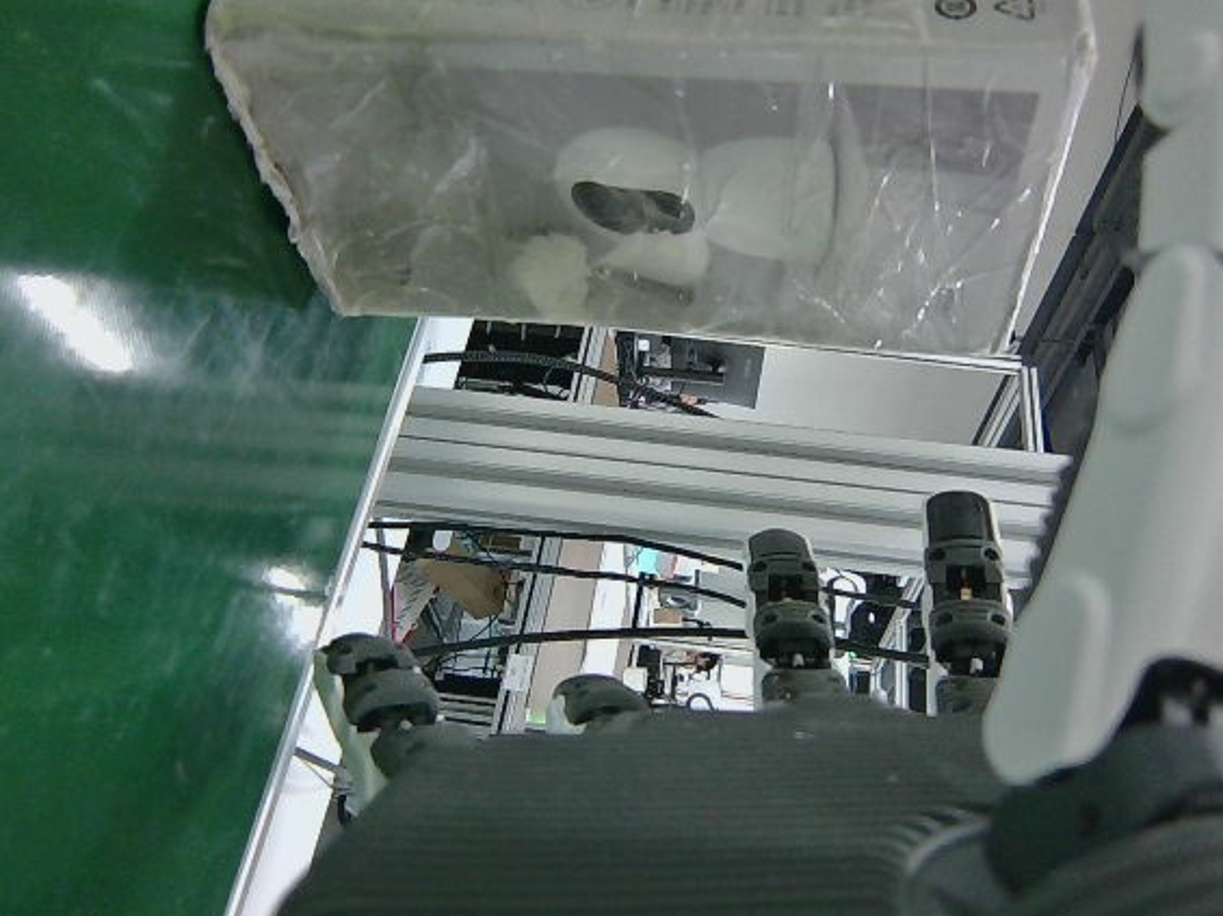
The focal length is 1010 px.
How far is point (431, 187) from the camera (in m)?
0.198
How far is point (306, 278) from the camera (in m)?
0.244
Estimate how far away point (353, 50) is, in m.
0.173
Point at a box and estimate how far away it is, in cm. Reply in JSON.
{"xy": [776, 85], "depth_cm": 16.4}
